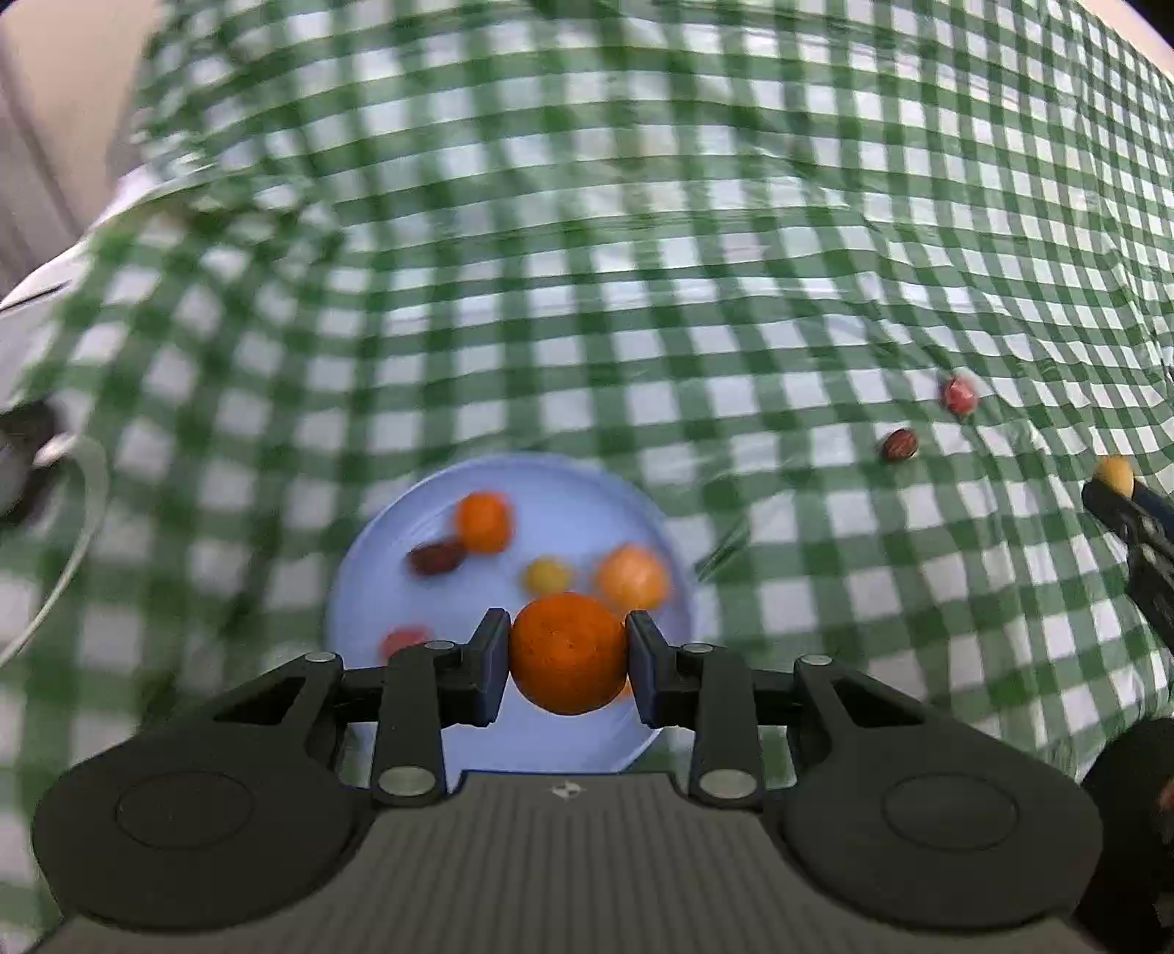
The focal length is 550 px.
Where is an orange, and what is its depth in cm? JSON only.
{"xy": [483, 514], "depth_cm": 29.9}
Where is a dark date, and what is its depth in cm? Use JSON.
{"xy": [438, 558], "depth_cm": 30.3}
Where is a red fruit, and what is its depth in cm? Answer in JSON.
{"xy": [960, 398], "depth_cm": 35.9}
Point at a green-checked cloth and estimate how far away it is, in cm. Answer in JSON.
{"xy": [695, 249], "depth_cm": 45.7}
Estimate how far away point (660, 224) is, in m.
0.456
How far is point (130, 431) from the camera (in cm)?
23.9
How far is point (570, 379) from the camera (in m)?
0.392
